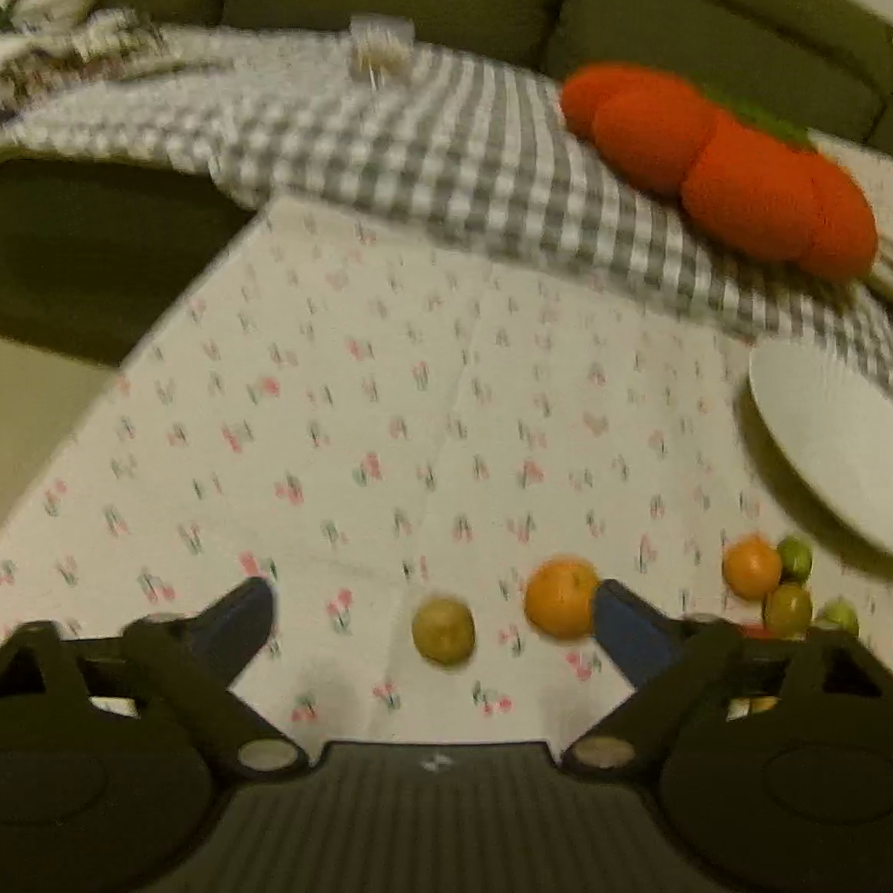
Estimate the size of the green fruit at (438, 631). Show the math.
Real span ≈ 2.5 cm
Endpoints: (411, 631), (475, 631)
Apparent span = 475 - 411 = 64 px
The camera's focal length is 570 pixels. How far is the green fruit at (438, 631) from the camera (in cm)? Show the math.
Distance = focal length · real span / apparent span = 570 · 2.5 / 64 = 22.3 cm
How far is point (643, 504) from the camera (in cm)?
30.3
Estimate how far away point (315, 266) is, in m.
0.38
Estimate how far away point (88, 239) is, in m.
0.49
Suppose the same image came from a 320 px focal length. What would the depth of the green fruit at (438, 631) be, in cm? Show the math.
Distance = focal length · real span / apparent span = 320 · 2.5 / 64 = 12.5 cm
